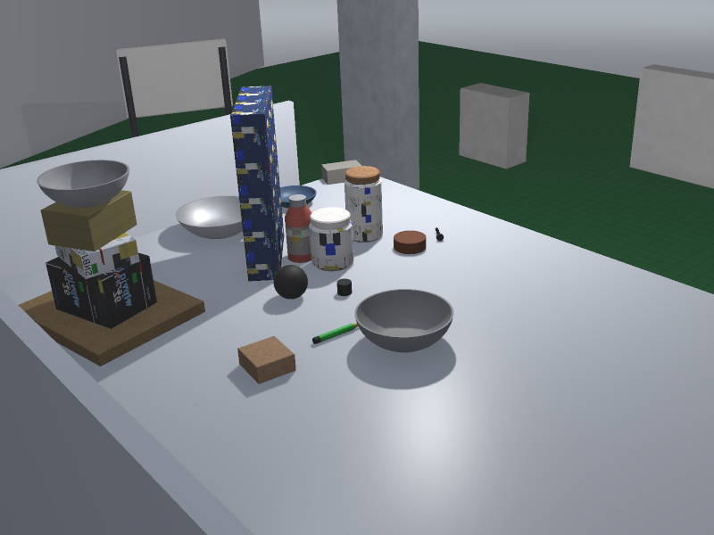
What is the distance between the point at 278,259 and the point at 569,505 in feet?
2.293

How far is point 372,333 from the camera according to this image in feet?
3.762

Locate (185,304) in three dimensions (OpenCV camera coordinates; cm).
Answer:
(-27.5, 5.9, 129.9)

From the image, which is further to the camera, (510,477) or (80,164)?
(80,164)

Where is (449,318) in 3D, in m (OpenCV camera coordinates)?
(0.136, 0.075, 1.194)

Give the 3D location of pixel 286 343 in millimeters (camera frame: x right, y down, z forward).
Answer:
(-105, 114, 1219)

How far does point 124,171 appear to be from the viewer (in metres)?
1.244

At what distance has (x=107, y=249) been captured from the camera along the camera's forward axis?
3.970 ft

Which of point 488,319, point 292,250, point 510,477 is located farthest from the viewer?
point 292,250

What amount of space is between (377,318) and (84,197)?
46.5 cm

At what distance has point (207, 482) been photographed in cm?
94.6

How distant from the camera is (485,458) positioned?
96.5cm

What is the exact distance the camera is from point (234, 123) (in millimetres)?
1287

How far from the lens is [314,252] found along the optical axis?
4.682 feet

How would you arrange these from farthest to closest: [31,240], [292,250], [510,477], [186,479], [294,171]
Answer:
[294,171]
[31,240]
[292,250]
[510,477]
[186,479]

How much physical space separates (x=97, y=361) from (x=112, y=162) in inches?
12.22

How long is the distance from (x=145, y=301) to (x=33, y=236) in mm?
580

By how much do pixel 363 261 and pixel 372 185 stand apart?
0.142 meters

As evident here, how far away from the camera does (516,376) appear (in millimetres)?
1117

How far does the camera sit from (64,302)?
4.195 ft

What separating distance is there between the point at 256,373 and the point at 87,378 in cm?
51.0

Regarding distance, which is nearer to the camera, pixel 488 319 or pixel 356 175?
pixel 488 319

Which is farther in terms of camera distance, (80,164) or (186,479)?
(80,164)
